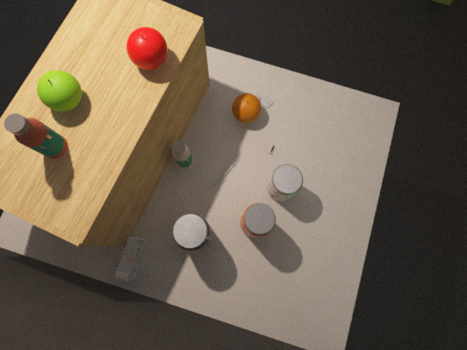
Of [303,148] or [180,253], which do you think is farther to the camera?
[303,148]

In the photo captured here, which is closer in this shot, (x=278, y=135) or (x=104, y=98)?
(x=104, y=98)

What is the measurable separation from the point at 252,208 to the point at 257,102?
0.29 metres

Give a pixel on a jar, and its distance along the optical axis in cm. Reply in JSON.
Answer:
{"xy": [257, 220], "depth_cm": 71.9}

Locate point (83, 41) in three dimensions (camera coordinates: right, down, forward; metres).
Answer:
(-0.293, -0.262, 0.654)

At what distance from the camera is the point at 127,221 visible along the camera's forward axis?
2.480 ft

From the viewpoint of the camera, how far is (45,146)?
54.7 cm

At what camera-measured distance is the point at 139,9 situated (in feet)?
2.20

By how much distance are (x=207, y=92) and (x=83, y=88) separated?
0.37 meters

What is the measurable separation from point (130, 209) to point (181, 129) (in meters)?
0.24

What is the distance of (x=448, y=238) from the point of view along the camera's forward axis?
1.71 meters

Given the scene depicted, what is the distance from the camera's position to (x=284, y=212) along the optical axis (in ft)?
2.83

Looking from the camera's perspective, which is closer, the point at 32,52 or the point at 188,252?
the point at 188,252

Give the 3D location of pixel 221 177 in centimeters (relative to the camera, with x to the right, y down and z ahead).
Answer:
(-3.1, 0.7, 87.4)

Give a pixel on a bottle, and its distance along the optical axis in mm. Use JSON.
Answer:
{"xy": [36, 135], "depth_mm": 518}

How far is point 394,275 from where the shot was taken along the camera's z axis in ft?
5.46

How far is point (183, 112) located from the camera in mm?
807

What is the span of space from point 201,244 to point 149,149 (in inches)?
9.01

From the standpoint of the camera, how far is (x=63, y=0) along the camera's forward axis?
6.415 ft
